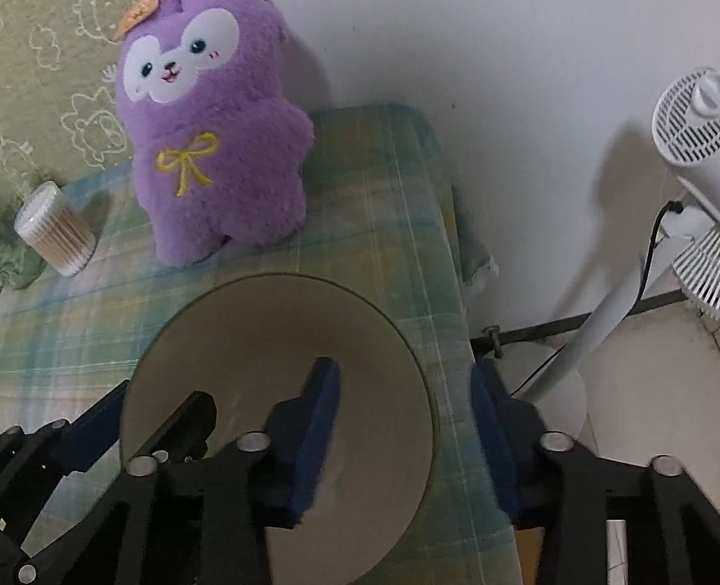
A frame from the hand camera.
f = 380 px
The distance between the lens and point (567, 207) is 0.47m.
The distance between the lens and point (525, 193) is 0.44m.
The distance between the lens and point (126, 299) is 0.26m.
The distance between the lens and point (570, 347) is 0.53m.
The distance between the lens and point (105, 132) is 0.31m.
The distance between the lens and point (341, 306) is 0.14m.
